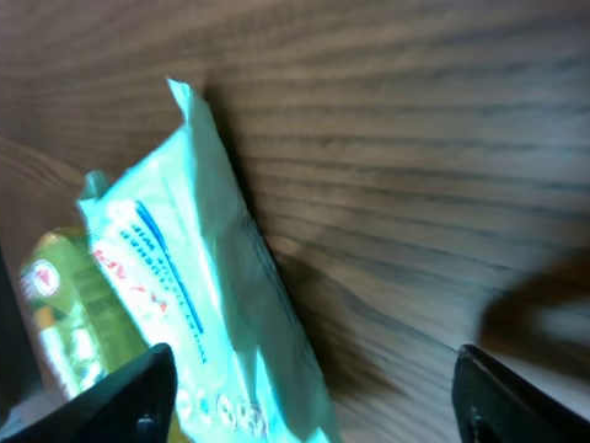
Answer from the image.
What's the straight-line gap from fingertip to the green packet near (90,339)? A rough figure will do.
0.11 metres.
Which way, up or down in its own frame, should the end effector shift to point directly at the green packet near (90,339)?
Down.
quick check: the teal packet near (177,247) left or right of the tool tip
Left.
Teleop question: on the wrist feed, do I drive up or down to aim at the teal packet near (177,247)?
Up.
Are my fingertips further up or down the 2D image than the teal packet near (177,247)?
Down.
